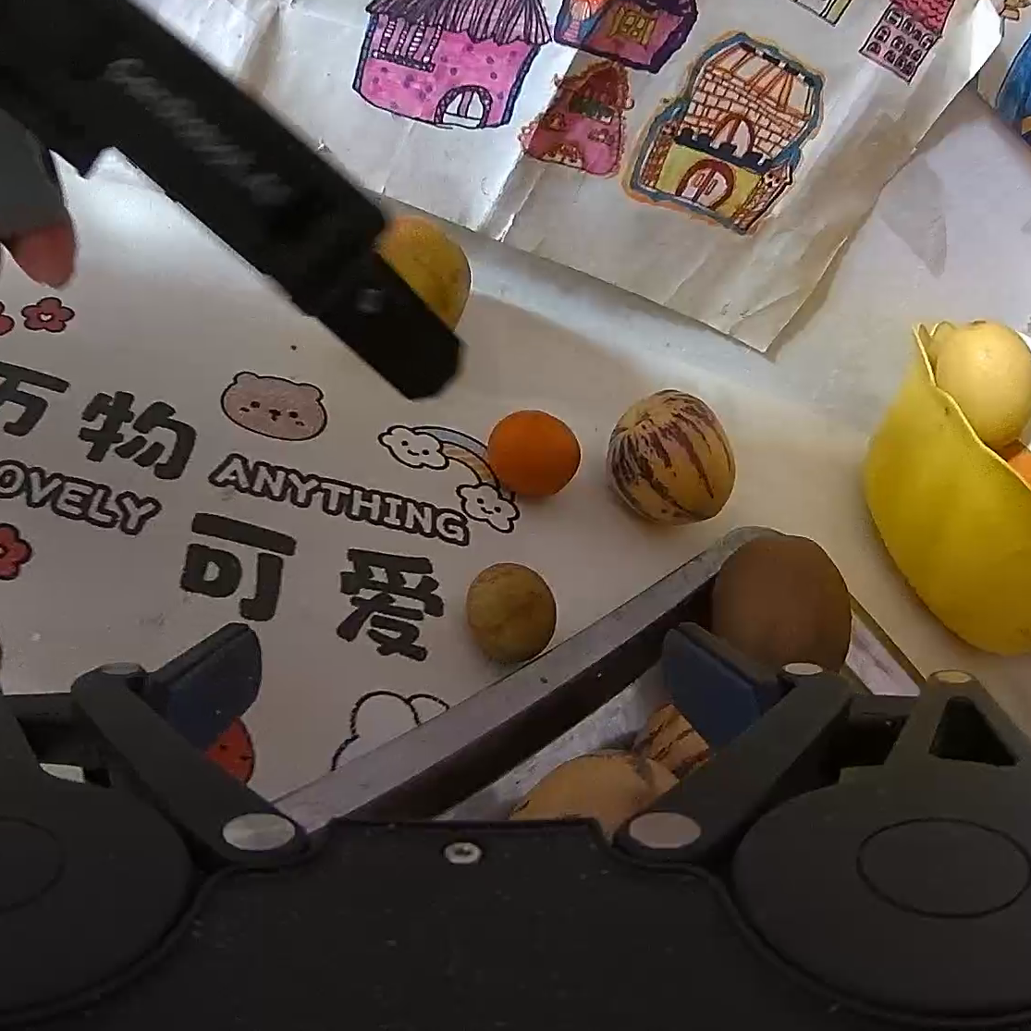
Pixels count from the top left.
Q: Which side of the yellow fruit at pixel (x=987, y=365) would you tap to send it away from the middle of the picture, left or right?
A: Left.
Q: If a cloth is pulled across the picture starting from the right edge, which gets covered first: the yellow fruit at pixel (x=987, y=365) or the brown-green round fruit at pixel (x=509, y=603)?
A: The yellow fruit.
